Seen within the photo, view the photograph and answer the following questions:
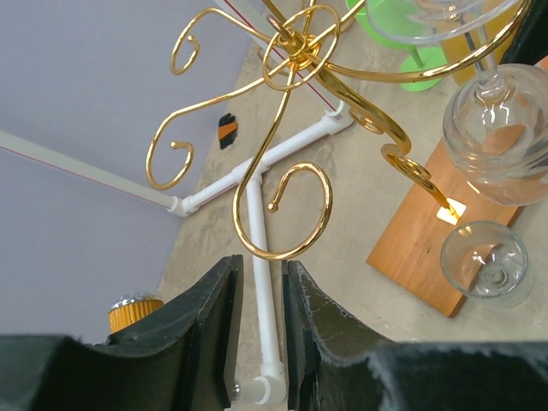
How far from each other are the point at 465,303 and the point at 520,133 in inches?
10.65

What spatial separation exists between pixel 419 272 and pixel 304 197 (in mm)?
227

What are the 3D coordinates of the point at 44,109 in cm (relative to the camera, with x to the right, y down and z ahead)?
(-35.5, -14.9, 57.3)

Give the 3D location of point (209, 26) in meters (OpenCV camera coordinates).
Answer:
(-0.133, -0.369, 0.760)

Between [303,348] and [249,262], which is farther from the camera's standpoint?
[249,262]

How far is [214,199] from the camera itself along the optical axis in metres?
0.727

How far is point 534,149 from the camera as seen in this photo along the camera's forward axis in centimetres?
19.1

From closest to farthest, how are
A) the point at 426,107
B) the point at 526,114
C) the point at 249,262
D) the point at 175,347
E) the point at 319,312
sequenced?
the point at 175,347
the point at 319,312
the point at 526,114
the point at 426,107
the point at 249,262

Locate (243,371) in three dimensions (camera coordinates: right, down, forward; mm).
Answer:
(-46, 249, 551)

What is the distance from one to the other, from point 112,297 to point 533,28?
0.713m

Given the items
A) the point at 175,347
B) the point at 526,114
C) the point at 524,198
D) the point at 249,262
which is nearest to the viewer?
the point at 175,347

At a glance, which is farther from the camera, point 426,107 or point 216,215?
point 216,215

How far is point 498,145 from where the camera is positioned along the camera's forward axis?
19.7 cm

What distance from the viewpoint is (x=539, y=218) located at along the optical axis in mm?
385

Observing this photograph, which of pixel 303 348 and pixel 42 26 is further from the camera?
pixel 42 26

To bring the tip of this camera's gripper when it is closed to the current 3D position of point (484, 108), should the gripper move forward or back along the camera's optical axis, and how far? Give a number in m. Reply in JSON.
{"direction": "forward", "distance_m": 0.049}

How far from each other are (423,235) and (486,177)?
232mm

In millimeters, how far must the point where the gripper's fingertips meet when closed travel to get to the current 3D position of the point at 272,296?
417

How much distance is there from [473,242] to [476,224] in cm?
1.7

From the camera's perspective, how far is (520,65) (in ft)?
0.637

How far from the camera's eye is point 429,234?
1.411 ft

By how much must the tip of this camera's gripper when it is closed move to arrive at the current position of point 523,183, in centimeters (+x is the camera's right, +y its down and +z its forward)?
(15.0, -3.8, 6.1)

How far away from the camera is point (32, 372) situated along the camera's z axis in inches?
1.24

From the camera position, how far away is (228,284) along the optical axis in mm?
112

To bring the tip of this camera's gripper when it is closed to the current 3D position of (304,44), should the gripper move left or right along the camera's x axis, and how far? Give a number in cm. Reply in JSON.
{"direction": "right", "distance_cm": 2.3}

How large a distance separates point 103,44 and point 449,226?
604 mm

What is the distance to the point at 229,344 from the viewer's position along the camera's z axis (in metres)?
0.103
